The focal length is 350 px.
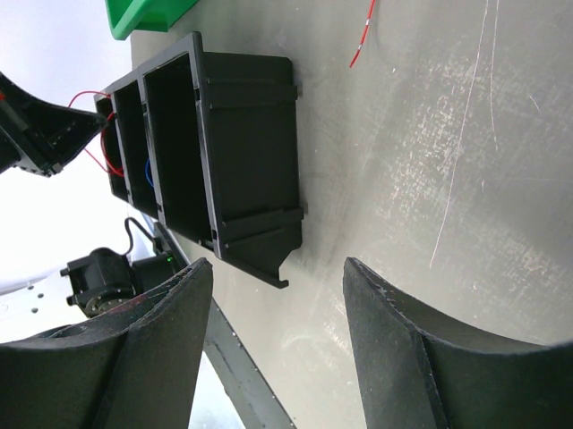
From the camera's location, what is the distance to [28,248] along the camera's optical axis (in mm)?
728

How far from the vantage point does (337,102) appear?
8.96 inches

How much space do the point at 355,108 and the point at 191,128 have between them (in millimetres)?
170

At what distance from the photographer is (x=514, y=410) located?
1.81 inches

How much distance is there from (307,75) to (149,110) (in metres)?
0.140

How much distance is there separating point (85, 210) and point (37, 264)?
16.3 centimetres

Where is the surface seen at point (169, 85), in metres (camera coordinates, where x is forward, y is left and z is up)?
(0.301, 0.101, 0.114)

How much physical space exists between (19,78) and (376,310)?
70.0 centimetres

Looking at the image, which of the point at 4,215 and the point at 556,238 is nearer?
the point at 556,238

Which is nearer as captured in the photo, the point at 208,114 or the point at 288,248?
the point at 208,114

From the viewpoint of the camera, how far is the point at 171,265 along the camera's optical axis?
1.823ft

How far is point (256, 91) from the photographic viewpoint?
0.230m

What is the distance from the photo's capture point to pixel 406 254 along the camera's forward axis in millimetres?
208

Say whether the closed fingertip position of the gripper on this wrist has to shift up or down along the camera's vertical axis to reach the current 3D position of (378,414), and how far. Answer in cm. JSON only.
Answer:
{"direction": "down", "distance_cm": 3.5}

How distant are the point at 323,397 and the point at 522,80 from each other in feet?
0.921

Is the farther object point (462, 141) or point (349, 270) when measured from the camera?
point (462, 141)

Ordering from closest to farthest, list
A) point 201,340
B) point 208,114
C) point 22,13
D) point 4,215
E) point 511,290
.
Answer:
point 201,340 → point 511,290 → point 208,114 → point 22,13 → point 4,215

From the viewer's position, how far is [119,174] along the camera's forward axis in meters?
0.497

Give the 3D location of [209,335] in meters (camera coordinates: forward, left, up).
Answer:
(0.512, 0.113, -0.173)

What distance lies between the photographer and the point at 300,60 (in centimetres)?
24.8

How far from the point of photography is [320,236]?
10.56 inches

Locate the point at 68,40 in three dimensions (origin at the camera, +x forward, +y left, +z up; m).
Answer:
(0.571, 0.359, 0.292)

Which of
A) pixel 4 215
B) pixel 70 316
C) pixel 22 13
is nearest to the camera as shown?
pixel 70 316

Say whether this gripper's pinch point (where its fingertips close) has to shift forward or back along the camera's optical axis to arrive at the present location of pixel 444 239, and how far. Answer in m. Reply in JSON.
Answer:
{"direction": "forward", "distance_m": 0.037}

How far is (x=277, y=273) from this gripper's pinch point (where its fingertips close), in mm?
130

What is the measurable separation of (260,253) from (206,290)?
0.123 metres

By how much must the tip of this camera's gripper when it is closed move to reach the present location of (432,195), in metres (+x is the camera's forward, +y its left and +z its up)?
(0.037, -0.082, 0.032)
